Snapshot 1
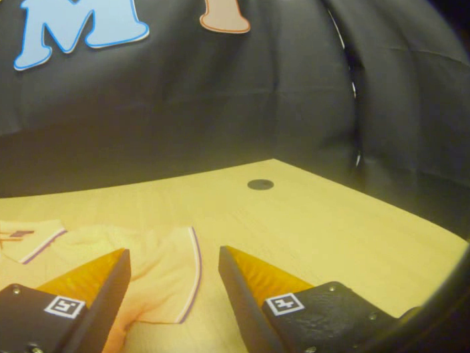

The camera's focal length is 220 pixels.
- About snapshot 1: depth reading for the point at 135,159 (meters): 0.472
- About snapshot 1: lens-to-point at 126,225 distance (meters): 0.300
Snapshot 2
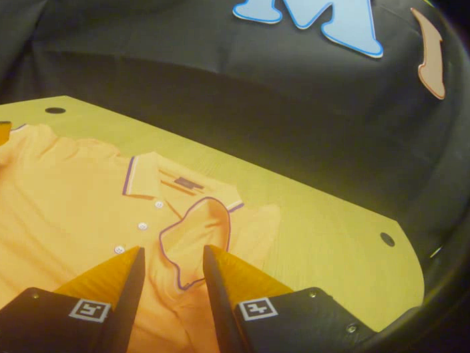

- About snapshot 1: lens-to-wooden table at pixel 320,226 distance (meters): 0.302
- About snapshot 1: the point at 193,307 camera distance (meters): 0.171
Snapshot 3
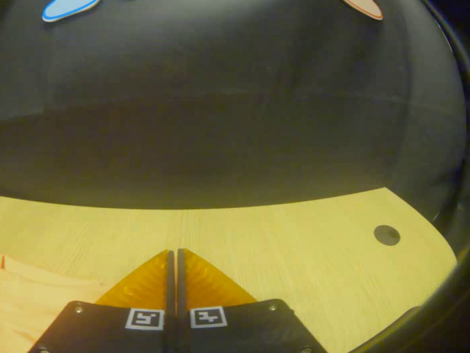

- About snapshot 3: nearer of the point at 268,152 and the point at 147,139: point at 147,139
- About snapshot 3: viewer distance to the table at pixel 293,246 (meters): 0.275
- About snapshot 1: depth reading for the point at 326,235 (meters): 0.279
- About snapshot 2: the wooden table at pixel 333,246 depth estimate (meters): 0.308
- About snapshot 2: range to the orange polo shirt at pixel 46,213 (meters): 0.141
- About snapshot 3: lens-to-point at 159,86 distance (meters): 0.246
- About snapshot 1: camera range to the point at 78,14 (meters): 0.261
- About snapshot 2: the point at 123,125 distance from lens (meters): 0.456
